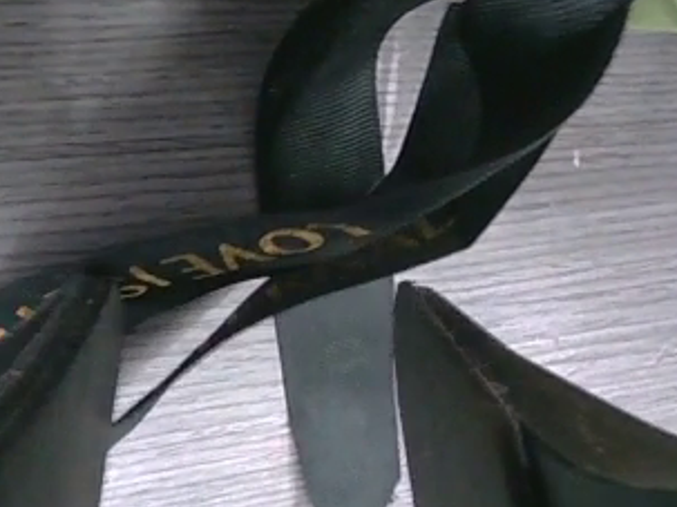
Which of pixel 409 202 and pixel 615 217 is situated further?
pixel 615 217

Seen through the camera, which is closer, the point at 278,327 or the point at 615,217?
the point at 278,327

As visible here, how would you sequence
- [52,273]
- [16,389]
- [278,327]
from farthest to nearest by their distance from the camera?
[278,327] > [52,273] > [16,389]

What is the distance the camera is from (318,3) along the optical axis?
0.391 ft

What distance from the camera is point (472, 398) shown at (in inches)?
3.75

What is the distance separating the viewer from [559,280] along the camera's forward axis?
0.202 meters

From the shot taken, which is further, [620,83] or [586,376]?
[586,376]

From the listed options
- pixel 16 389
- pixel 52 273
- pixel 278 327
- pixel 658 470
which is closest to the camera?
pixel 658 470

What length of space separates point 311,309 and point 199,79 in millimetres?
55

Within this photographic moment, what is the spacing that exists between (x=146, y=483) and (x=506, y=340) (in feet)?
0.282

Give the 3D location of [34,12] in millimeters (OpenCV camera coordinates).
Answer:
(-46, -37, 128)

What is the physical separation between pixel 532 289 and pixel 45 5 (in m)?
0.122

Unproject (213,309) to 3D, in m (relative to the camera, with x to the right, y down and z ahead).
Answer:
(-0.024, 0.011, 0.169)

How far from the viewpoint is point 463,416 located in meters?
0.096

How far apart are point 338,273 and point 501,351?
0.122 ft

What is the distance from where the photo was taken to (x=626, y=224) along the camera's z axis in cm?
20.1

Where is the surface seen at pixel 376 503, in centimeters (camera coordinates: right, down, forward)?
(0.9, 6.0, 21.5)

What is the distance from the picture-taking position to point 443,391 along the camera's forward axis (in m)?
0.105

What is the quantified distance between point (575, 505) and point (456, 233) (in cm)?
7.1

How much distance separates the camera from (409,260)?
5.39 inches

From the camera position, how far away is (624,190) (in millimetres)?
196

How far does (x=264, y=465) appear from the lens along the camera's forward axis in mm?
196

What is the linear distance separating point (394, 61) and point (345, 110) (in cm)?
2.3
